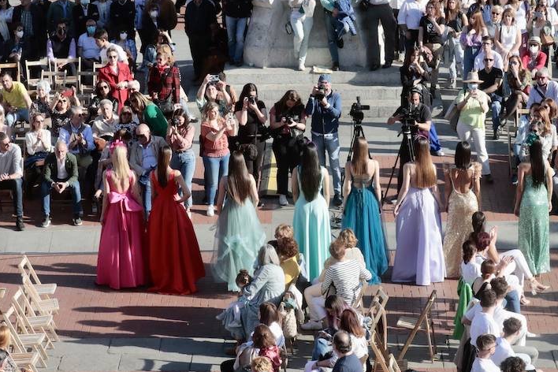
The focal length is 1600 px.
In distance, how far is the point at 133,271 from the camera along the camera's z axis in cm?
1772

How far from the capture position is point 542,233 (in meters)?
17.5

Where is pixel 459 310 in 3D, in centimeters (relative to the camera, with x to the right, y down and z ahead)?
(182, 125, 1603)

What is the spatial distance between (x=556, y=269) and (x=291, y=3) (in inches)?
270

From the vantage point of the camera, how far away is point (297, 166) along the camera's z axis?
19218 millimetres

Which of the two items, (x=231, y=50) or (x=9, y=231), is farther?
(x=231, y=50)

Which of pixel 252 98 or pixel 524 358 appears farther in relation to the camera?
pixel 252 98

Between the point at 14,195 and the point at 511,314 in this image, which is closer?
the point at 511,314

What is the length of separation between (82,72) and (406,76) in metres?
5.01

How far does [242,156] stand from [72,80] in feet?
24.5

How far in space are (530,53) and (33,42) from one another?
754cm

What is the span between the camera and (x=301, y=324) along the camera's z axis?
16430 millimetres

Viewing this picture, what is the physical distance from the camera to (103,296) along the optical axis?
17653mm

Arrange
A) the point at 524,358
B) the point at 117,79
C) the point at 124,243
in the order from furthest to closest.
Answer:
1. the point at 117,79
2. the point at 124,243
3. the point at 524,358

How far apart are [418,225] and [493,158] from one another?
4.46 m

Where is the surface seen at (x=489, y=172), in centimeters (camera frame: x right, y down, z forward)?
(275, -17, 2086)

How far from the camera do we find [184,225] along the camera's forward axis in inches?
693

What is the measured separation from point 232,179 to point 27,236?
369 centimetres

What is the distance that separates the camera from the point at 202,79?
24.2m

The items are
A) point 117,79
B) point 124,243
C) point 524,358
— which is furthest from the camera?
point 117,79

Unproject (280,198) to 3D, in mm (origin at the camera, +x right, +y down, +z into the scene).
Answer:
(25, 154, 20147)

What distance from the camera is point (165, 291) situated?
1773 cm

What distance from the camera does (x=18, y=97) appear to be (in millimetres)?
21961
